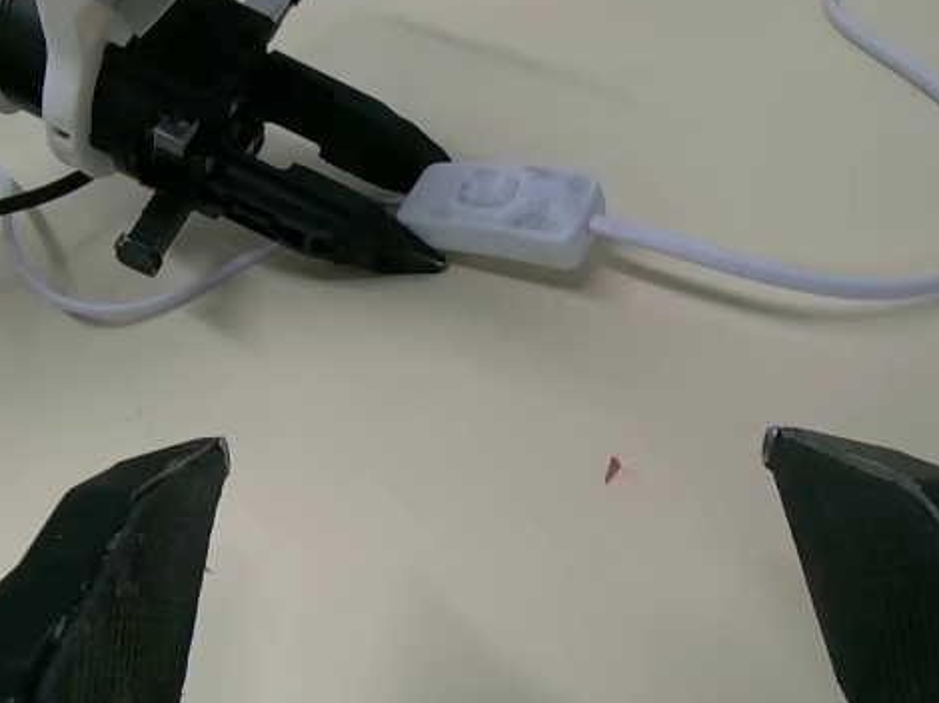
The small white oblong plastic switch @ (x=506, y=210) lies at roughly 8.6 in from the camera.
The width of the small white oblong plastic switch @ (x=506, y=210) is 1.1 in.
